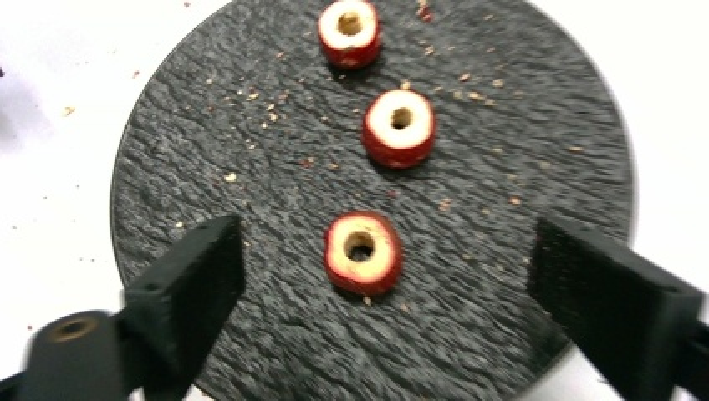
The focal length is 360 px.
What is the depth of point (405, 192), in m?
0.155
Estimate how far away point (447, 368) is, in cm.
12.2
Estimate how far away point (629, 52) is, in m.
0.174
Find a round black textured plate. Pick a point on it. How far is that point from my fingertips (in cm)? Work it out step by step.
Where the fingertips would meet: at (382, 221), depth: about 11.2 cm
Round black textured plate: at (208, 126), depth: about 17.1 cm
Ahead = object depth - fingertip depth = 17.1 - 11.2 = 5.9 cm
Right of the fingertips: about -7.7 cm
Down from the fingertips: about -4.1 cm
Distance = sqrt(ahead^2 + right^2 + down^2) = sqrt(5.9^2 + (-7.7)^2 + (-4.1)^2) = 10.5 cm
